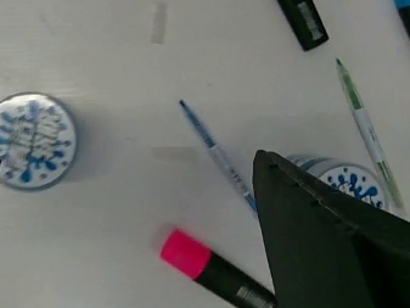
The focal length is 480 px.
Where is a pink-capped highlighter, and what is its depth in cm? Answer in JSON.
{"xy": [215, 272], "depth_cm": 36.8}
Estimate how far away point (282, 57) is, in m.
0.399
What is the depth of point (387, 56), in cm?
41.2
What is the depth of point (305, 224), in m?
0.101
